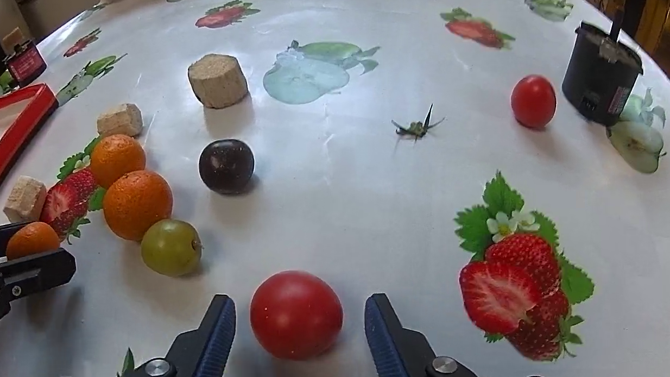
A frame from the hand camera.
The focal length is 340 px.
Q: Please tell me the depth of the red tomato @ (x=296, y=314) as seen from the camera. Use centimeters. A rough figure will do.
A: About 10 centimeters
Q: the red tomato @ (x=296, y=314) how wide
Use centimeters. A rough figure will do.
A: About 3 centimeters
